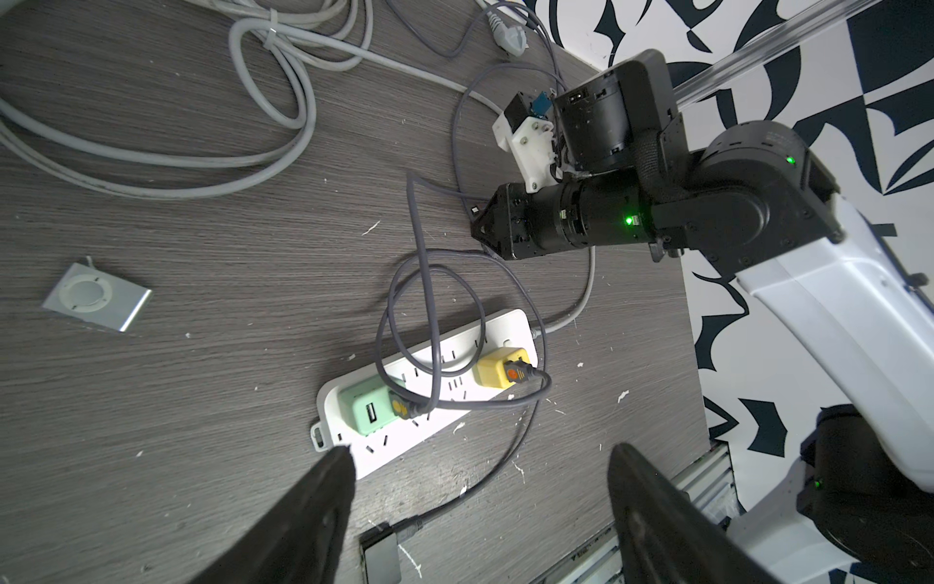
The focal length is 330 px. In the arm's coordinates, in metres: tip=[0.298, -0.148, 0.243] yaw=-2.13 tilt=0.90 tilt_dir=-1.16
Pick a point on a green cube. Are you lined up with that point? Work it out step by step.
Green cube: pixel (366, 412)
Going straight down, the gripper lands at: (328, 404)
Error right in the image ≈ 0.016 m
Error up in the image ≈ -0.002 m
Image right, in the arm's axes = (cos(yaw), sin(yaw)) = (cos(-2.13), sin(-2.13)) = (-0.531, -0.848)
Image up, in the arm's axes = (-sin(yaw), cos(yaw)) = (0.848, -0.531)
Move = error right × image right + error up × image up = 0.016 × (-0.531, -0.848) + (-0.002) × (0.848, -0.531) = (-0.010, -0.013) m
Goal = tip + move = (0.298, -0.148) + (-0.010, -0.013) = (0.288, -0.161) m
Length of the move = √((-0.010)² + (-0.013)²) = 0.016 m
Lined up (within 0.02 m)? 0.016 < 0.02, so yes
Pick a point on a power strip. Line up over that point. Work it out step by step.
Power strip: pixel (505, 323)
Going straight down, the gripper lands at: (328, 404)
Error right in the image ≈ 0.178 m
Error up in the image ≈ 0.070 m
Image right, in the arm's axes = (cos(yaw), sin(yaw)) = (cos(-2.13), sin(-2.13)) = (-0.531, -0.848)
Image up, in the arm's axes = (-sin(yaw), cos(yaw)) = (0.848, -0.531)
Move = error right × image right + error up × image up = 0.178 × (-0.531, -0.848) + 0.070 × (0.848, -0.531) = (-0.035, -0.188) m
Goal = tip + move = (0.298, -0.148) + (-0.035, -0.188) = (0.263, -0.336) m
Length of the move = √((-0.035)² + (-0.188)²) = 0.191 m
Lined up to begin with (within 0.02 m)? 0.191 ≥ 0.02, so no
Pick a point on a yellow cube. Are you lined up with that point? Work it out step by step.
Yellow cube: pixel (497, 374)
Going straight down, the gripper lands at: (328, 404)
Error right in the image ≈ 0.135 m
Error up in the image ≈ 0.020 m
Image right, in the arm's axes = (cos(yaw), sin(yaw)) = (cos(-2.13), sin(-2.13)) = (-0.531, -0.848)
Image up, in the arm's axes = (-sin(yaw), cos(yaw)) = (0.848, -0.531)
Move = error right × image right + error up × image up = 0.135 × (-0.531, -0.848) + 0.020 × (0.848, -0.531) = (-0.055, -0.125) m
Goal = tip + move = (0.298, -0.148) + (-0.055, -0.125) = (0.243, -0.273) m
Length of the move = √((-0.055)² + (-0.125)²) = 0.137 m
Lined up (within 0.02 m)? 0.137 ≥ 0.02, so no
